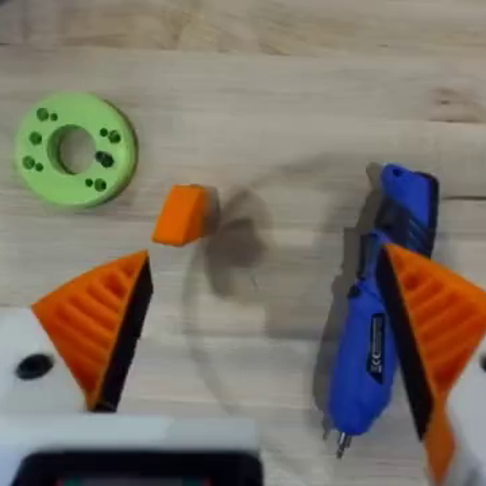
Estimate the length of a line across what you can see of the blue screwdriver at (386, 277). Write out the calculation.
Actual size ≈ 22.4 cm
Opposite edges: (337, 454), (417, 172)
Size in pixels = sqrt((417 - 337)^2 + (454 - 172)^2) = 293 px
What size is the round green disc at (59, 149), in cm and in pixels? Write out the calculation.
Actual size ≈ 9.0 cm
Opposite edges: (16, 149), (135, 149)
Size in pixels = 135 - 16 = 119 px
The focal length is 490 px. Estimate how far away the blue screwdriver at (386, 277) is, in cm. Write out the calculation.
Depth = focal length * actual size / size in pixels = 490 * 22.4 / 293 = 37.5 cm
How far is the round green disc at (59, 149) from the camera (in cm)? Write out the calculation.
Depth = focal length * actual size / size in pixels = 490 * 9.0 / 119 = 37.1 cm
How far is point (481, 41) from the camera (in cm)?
38.5
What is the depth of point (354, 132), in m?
0.391
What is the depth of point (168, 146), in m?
0.394
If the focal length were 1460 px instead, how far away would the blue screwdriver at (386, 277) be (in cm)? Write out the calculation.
Depth = focal length * actual size / size in pixels = 1460 * 22.4 / 293 = 111.6 cm
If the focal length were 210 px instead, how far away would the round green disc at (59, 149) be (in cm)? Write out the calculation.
Depth = focal length * actual size / size in pixels = 210 * 9.0 / 119 = 15.9 cm
